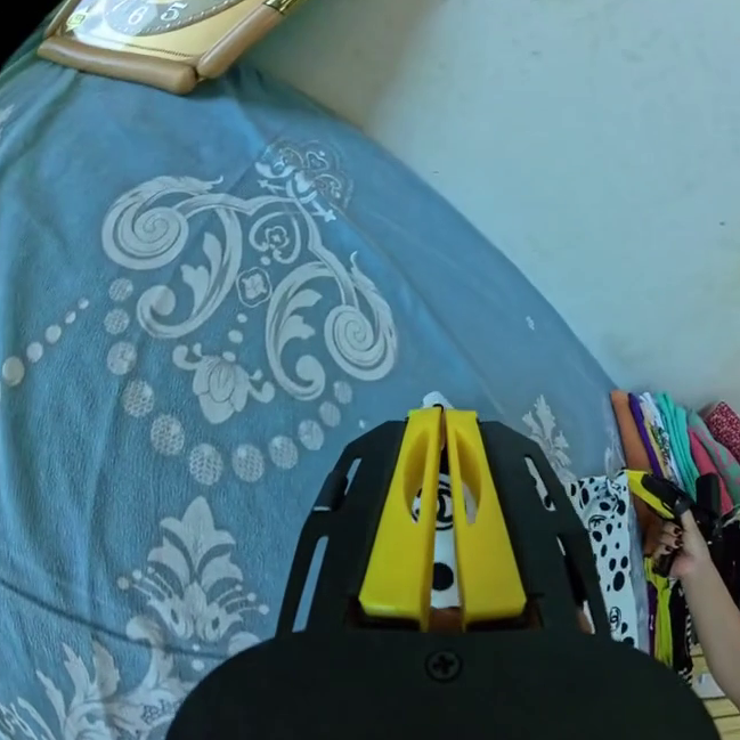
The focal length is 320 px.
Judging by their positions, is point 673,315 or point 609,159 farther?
point 673,315

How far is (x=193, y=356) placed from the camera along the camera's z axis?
197mm

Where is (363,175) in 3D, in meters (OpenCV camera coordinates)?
(-0.021, -0.266, 0.405)

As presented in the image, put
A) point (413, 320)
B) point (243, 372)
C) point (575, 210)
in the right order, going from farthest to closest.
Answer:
point (575, 210)
point (413, 320)
point (243, 372)

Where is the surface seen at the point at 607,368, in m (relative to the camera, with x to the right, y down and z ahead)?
(0.731, -0.029, 0.819)

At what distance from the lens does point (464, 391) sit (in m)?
0.337

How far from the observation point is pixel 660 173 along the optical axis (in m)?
0.362

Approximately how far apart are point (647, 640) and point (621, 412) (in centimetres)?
64.7

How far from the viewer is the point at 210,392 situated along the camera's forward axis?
19.4 cm

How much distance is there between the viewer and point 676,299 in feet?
1.843

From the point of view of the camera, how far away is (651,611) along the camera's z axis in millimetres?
431

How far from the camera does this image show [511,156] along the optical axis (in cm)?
44.3

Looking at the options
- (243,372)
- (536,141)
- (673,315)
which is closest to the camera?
(243,372)

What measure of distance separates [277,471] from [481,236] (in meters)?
0.538

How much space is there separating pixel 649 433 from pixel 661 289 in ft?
1.293

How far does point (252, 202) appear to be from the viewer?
279mm

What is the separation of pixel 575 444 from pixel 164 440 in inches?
22.60

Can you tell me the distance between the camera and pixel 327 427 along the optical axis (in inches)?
9.09

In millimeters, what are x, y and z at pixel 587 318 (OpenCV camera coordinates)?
(540, -152, 686)

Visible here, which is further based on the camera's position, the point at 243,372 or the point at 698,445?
the point at 698,445

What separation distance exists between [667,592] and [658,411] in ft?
1.703

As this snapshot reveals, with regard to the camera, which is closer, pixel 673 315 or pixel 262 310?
pixel 262 310

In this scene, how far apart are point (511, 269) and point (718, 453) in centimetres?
115.1
